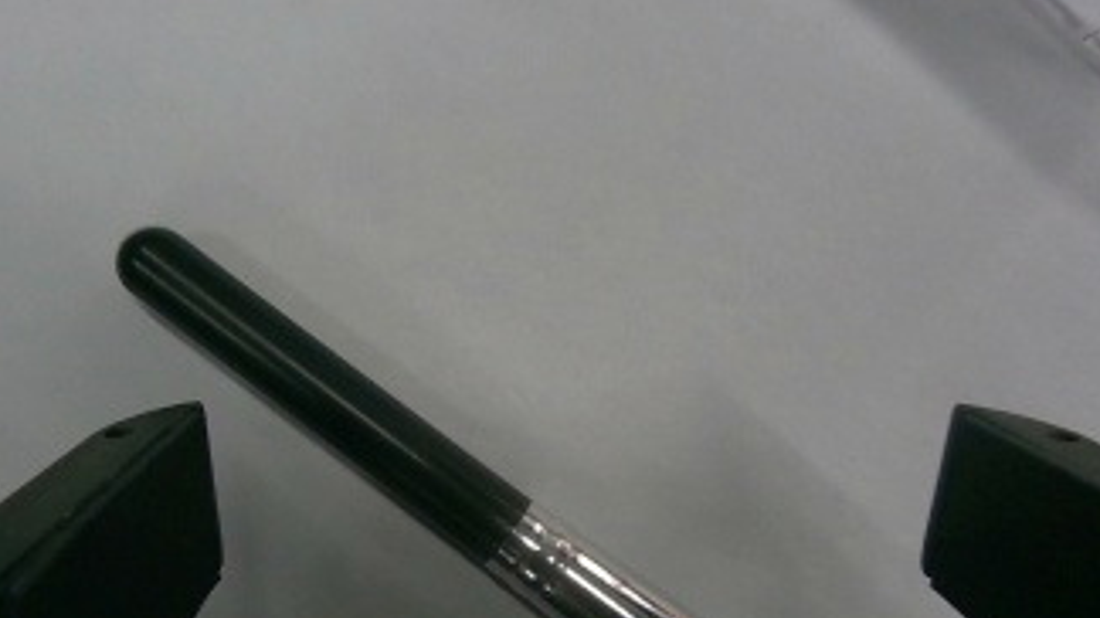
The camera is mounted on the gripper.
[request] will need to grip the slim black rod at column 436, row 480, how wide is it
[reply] 0.4 in
